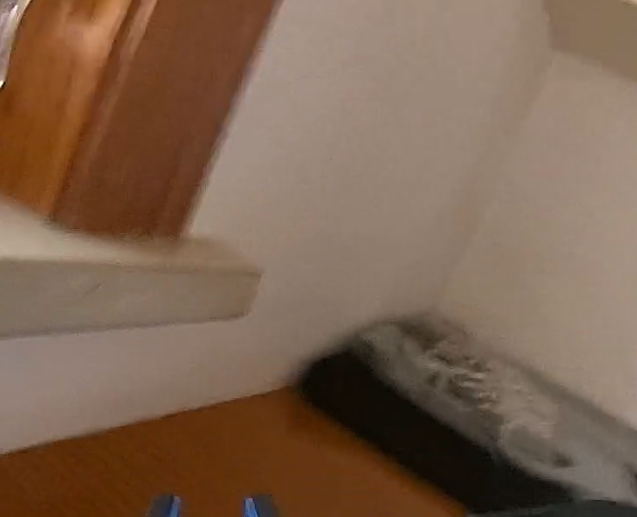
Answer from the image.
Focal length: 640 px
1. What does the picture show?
A tilted view of a corner with pale walls, a reddish-brown wooden surface, a black and grey item on it, and a pale ledge below brown wood.
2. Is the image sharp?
No, it's rather blurry.
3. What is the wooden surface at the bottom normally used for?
It is normally used for setting things on.
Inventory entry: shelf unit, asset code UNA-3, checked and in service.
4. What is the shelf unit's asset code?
UNA-3
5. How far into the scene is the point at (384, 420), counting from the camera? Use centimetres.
about 49.0 centimeters
